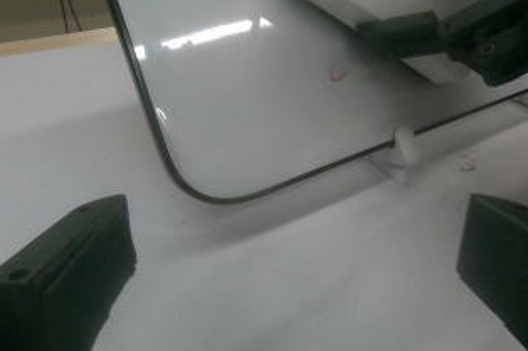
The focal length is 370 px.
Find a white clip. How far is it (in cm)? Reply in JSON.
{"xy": [394, 160], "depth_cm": 21.4}
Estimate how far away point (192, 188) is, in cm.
16.6
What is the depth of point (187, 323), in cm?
15.9
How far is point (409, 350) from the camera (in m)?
0.154
